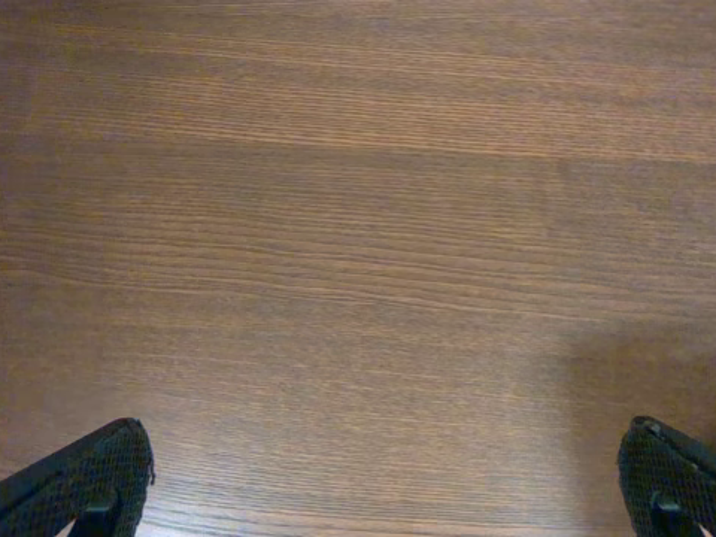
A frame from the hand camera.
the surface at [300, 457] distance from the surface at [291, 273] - 12.2 centimeters.
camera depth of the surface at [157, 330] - 34.2 centimeters.
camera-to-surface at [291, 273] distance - 33.0 centimeters.
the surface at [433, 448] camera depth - 31.3 centimeters.
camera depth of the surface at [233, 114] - 34.1 centimeters.
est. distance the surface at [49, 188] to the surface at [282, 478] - 26.1 centimeters.
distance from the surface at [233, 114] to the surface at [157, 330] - 15.8 centimeters.
